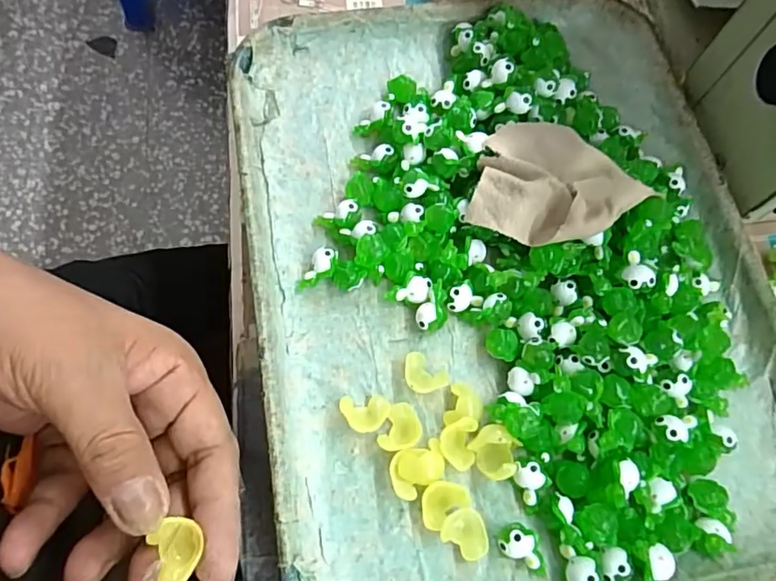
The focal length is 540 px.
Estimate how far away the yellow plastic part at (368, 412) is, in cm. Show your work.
Edge pixels: (338, 408), (390, 408)
Actual span ≈ 2.5 cm
Span in pixels = 390 - 338 = 52 px
Distance = focal length × actual span / span in pixels = 540 × 2.5 / 52 = 26.0 cm
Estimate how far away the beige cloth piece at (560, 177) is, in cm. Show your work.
Edge pixels: (473, 193), (656, 193)
Actual span ≈ 9.3 cm
Span in pixels = 656 - 473 = 183 px
Distance = focal length × actual span / span in pixels = 540 × 9.3 / 183 = 27.4 cm
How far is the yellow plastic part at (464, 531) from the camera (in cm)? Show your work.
Edge pixels: (468, 507), (468, 561)
Actual span ≈ 2.4 cm
Span in pixels = 561 - 507 = 54 px
Distance = focal length × actual span / span in pixels = 540 × 2.4 / 54 = 24.0 cm
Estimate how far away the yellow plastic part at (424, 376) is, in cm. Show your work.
Edge pixels: (404, 377), (449, 377)
Actual span ≈ 2.2 cm
Span in pixels = 449 - 404 = 45 px
Distance = focal length × actual span / span in pixels = 540 × 2.2 / 45 = 26.4 cm
